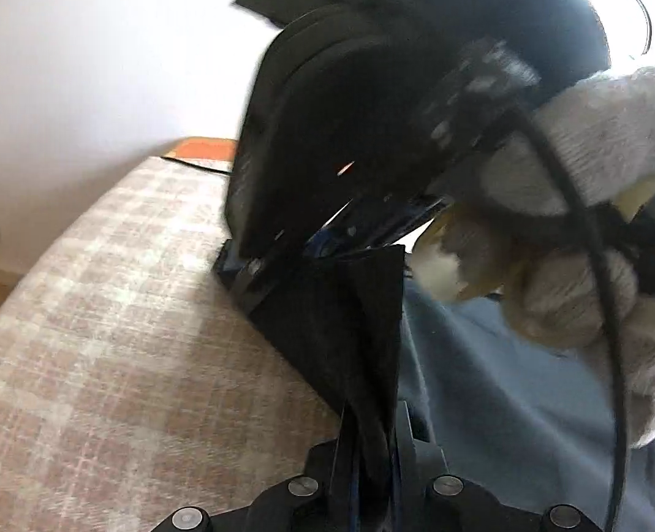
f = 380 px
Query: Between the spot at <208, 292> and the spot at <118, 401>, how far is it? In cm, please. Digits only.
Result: 8.0
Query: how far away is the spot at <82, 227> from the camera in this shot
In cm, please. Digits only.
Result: 23.2
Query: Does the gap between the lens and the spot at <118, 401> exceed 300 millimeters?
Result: no
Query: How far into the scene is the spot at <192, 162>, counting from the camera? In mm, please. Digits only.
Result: 344
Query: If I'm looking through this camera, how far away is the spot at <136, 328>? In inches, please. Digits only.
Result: 6.7
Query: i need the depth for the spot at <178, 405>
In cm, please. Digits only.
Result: 14.2
